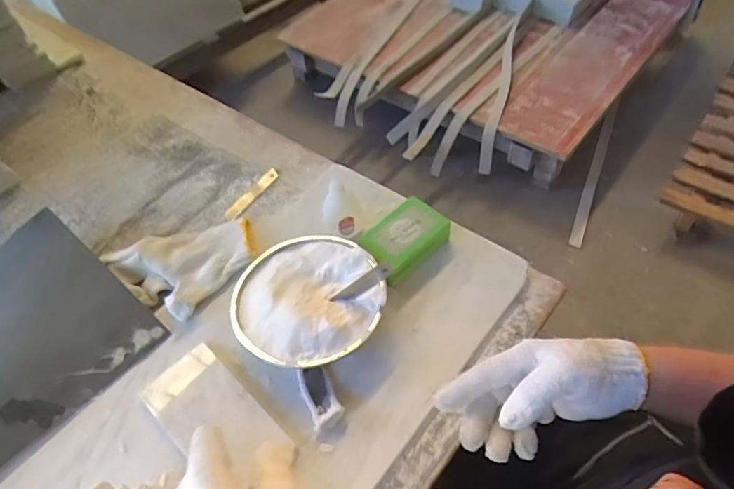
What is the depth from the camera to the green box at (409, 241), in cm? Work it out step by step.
Edge pixels: (377, 261), (438, 211)
Physical size across the view: about 8.4 cm
Size in pixels = sqrt((438 - 377)^2 + (261 - 211)^2) = 79 px
Focal length: about 510 px
Distance = focal length * physical size / size in pixels = 510 * 8.4 / 79 = 54.2 cm
